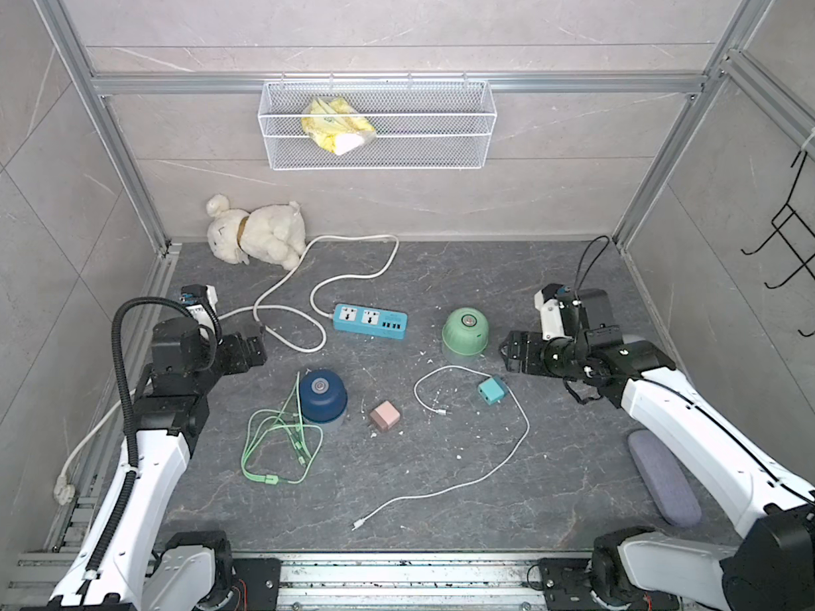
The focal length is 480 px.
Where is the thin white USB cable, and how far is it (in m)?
(518, 403), 0.945 m
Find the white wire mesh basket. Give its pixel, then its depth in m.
(445, 119), 0.929 m
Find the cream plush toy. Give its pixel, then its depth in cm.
(280, 229), 111.2 cm
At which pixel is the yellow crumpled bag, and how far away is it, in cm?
(335, 124), 86.5 cm
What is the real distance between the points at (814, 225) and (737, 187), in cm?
14.3
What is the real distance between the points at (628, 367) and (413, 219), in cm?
72.0
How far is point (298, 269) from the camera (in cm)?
117.8
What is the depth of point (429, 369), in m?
0.996
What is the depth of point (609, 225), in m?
1.259
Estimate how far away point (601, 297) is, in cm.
64.5
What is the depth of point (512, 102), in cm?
99.1
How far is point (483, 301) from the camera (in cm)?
111.2
